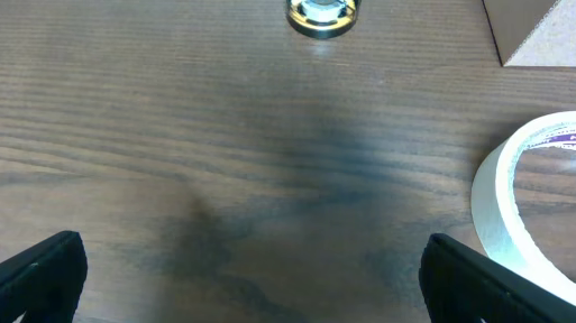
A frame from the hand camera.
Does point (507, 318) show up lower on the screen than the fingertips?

yes

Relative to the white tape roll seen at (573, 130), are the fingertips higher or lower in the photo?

lower

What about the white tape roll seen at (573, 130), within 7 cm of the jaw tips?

no

